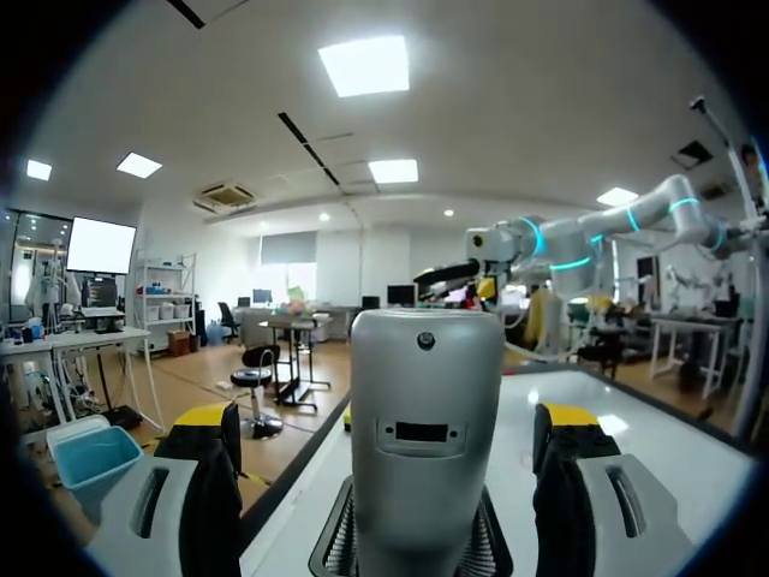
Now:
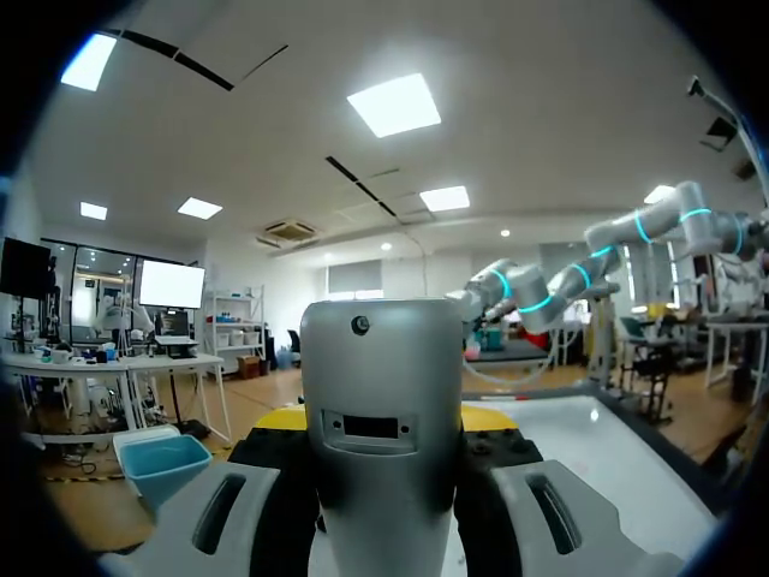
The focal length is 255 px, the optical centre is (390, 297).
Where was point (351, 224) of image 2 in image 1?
[291, 190]
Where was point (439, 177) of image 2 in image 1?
[393, 148]
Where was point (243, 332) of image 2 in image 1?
[173, 304]
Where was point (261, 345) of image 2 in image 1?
[191, 319]
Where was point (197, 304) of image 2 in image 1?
[125, 269]
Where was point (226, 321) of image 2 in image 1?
[156, 292]
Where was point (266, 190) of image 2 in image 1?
[209, 146]
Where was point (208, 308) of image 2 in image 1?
[139, 278]
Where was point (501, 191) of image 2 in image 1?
[453, 170]
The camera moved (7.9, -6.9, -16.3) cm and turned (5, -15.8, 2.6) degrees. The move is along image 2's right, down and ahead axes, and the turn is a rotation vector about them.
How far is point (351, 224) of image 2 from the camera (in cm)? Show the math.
In image 1: (291, 190)
Lens distortion: too large to triangulate
Depth: about 411.2 cm
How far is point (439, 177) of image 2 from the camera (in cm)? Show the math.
In image 1: (393, 148)
Lens distortion: too large to triangulate
Depth: about 274.4 cm
